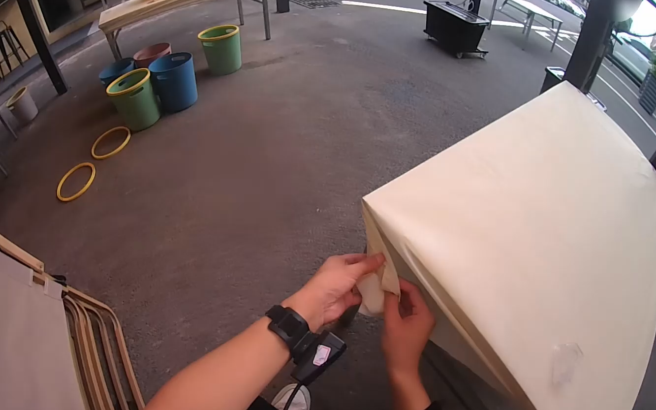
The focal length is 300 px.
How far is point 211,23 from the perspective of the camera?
253.6 cm

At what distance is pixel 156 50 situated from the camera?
1.491 metres

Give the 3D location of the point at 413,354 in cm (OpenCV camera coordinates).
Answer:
(11.5, 18.9, 34.5)

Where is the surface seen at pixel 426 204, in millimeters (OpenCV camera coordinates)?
(138, -2, 408)

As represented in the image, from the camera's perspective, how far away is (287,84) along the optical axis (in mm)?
1677

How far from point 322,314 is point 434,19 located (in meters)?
2.663

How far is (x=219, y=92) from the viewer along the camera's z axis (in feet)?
5.366

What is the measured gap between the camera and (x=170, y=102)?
140.7 centimetres

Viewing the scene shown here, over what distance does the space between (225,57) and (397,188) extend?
1.697 metres

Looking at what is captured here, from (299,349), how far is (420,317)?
0.540 ft

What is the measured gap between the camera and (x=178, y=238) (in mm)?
991

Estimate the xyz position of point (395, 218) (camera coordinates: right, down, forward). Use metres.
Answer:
(0.088, 0.016, 0.390)

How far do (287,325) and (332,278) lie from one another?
0.278 ft

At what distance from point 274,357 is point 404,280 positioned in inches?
7.76

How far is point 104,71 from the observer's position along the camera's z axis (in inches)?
53.62

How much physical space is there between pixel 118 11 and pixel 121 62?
48.4 centimetres

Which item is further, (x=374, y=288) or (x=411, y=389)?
(x=374, y=288)

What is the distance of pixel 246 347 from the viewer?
0.942 feet

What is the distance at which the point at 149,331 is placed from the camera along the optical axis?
0.762m
